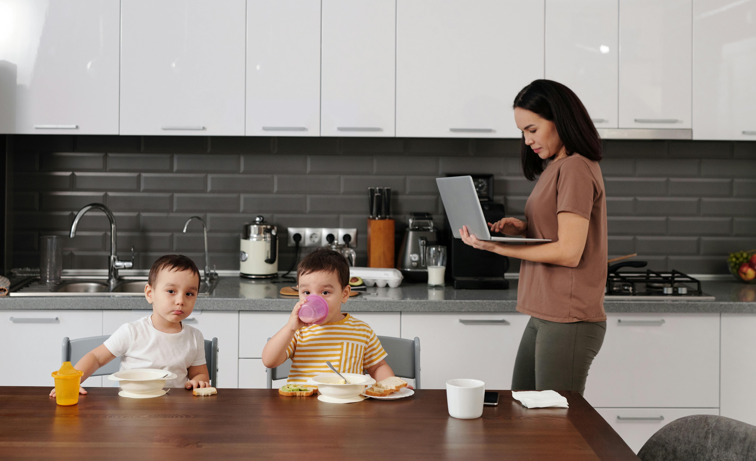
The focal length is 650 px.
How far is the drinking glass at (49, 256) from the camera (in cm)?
282.6
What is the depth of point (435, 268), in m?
2.771
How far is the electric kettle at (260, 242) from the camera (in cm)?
290.4
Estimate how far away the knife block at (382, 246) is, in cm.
293.9
